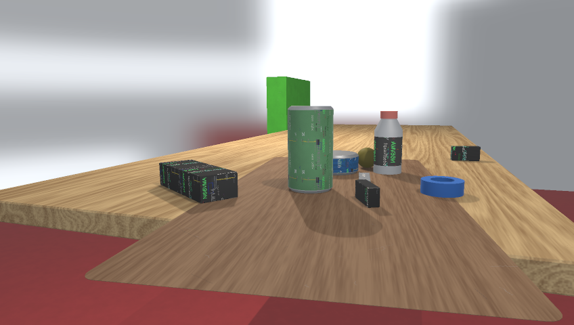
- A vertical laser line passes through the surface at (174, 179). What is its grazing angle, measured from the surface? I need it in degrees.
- 0 deg.
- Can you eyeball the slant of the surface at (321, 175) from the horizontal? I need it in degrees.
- 90 deg.
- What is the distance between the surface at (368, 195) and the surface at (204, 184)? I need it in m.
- 0.21 m.
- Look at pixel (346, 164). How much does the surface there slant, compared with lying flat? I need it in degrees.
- 90 deg.
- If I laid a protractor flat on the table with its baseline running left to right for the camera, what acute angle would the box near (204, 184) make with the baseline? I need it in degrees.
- 53 deg.
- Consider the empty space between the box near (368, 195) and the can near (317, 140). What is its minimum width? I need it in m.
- 0.05 m.
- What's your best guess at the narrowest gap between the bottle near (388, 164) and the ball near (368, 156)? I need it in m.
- 0.01 m.
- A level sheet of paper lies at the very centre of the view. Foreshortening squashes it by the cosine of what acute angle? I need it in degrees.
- 81 deg.
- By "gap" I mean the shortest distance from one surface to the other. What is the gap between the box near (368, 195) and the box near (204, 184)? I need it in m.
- 0.16 m.
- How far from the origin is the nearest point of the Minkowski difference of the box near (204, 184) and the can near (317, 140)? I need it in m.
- 0.08 m.
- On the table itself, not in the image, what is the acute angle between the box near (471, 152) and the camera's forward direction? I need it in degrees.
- 81 deg.
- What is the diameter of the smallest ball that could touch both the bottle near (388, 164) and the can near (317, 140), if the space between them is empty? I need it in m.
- 0.14 m.
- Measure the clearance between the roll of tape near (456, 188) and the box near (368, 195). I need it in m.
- 0.08 m.
